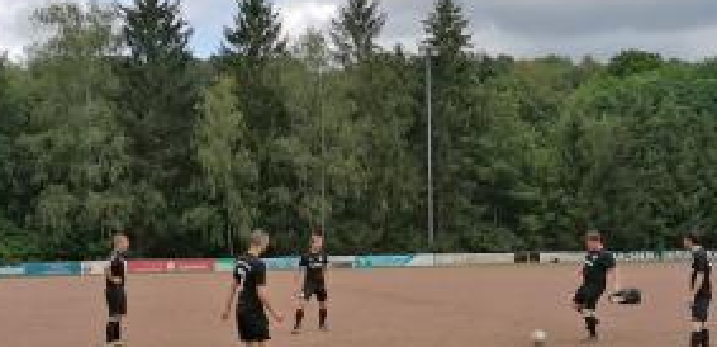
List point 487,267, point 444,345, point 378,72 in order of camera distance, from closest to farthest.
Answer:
point 444,345, point 487,267, point 378,72

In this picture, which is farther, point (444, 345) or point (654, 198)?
point (654, 198)

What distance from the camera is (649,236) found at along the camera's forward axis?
7068 cm

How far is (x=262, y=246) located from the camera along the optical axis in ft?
40.8

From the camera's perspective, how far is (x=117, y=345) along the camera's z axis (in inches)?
671

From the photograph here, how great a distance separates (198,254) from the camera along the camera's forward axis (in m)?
63.5

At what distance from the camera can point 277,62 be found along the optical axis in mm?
68148

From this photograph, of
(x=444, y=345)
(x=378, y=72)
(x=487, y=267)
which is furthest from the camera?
(x=378, y=72)

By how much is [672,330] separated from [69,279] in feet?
113

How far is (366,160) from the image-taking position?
66.7 meters

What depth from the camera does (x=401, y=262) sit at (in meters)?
64.5

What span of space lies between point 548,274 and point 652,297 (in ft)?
52.9

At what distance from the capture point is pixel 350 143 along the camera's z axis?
215 feet

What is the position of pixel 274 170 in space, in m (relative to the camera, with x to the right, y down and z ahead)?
(-4.66, -0.13, 64.97)

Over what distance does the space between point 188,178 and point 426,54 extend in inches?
653

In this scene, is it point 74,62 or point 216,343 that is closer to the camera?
point 216,343

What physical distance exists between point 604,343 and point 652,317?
535 centimetres

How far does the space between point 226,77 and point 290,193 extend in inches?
304

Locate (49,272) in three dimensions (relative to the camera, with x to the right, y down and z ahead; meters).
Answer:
(-15.46, 4.93, 57.81)

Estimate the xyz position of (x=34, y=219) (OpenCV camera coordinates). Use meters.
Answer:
(-16.87, 2.36, 60.26)

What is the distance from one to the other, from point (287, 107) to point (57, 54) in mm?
12857

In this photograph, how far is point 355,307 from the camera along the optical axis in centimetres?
2770
